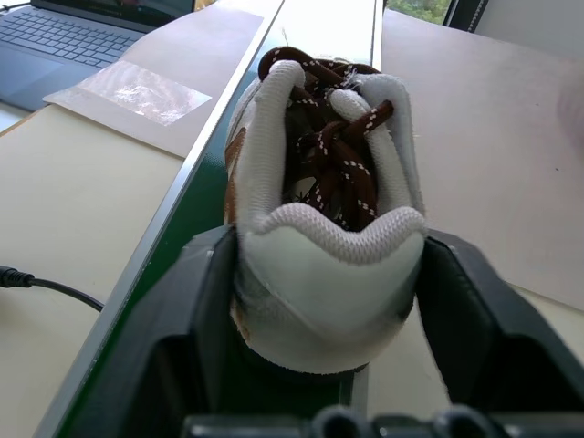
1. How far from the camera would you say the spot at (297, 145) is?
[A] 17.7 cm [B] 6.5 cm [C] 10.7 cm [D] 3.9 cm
C
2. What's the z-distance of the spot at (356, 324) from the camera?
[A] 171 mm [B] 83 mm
B
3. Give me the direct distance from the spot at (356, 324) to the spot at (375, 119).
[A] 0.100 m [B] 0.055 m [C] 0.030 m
B
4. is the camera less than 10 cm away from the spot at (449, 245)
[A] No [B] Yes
B
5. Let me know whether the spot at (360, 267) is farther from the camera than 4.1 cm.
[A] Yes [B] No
A
